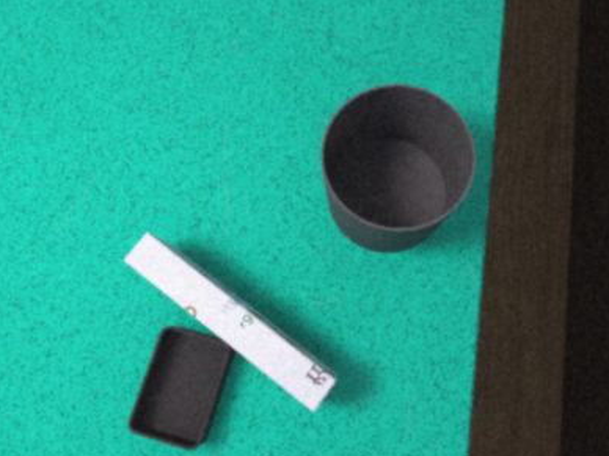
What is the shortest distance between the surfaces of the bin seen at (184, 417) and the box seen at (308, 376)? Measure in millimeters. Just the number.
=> 4
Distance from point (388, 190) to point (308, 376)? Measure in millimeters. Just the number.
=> 136
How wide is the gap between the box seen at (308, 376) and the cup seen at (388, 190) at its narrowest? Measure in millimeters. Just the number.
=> 74
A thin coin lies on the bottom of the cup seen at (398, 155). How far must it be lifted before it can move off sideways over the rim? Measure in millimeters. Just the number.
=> 78
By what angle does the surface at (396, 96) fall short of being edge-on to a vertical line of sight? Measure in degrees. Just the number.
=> 0
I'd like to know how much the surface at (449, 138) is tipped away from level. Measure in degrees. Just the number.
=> 90
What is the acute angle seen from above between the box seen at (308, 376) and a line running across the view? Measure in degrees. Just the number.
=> 38
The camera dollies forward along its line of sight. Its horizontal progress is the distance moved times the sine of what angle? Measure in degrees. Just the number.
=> 12
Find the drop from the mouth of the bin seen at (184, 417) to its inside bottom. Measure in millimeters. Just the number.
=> 16
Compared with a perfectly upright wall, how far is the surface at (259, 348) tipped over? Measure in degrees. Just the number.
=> 90
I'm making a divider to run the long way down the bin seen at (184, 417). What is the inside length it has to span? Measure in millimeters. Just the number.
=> 61
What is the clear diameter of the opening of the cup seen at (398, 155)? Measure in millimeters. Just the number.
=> 81
